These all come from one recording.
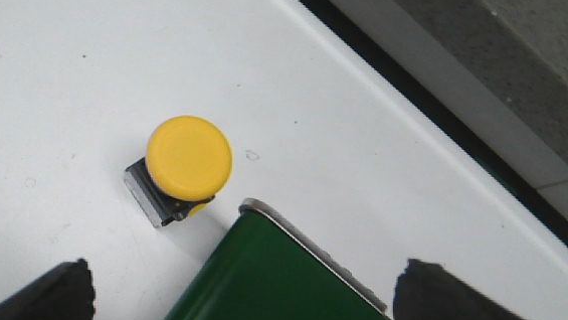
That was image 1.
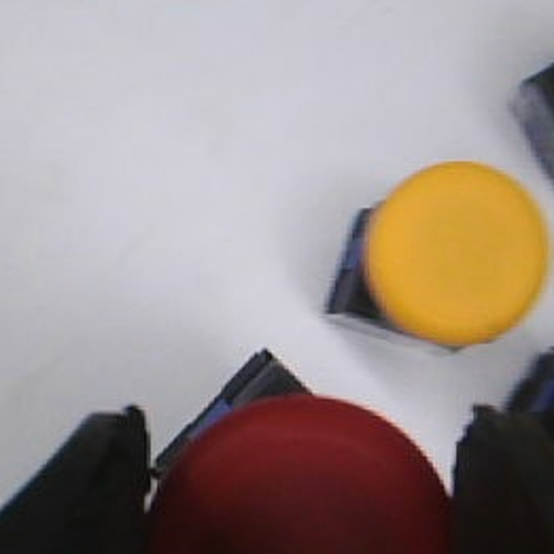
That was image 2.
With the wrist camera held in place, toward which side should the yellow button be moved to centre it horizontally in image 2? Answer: left
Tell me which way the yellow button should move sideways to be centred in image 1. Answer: right
